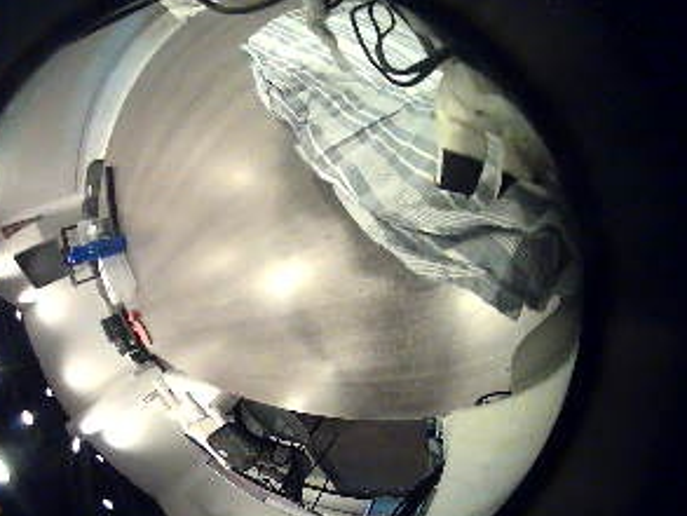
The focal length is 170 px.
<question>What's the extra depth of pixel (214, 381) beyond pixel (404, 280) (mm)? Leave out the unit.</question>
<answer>125</answer>
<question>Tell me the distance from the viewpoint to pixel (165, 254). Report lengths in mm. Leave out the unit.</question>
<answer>264</answer>
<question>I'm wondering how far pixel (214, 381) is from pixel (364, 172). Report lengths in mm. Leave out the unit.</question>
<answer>586</answer>
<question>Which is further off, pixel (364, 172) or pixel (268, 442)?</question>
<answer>pixel (268, 442)</answer>
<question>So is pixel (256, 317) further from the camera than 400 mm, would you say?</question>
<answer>no</answer>
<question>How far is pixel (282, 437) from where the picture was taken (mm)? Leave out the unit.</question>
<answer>820</answer>
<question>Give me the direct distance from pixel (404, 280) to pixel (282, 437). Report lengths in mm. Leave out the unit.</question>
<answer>1468</answer>
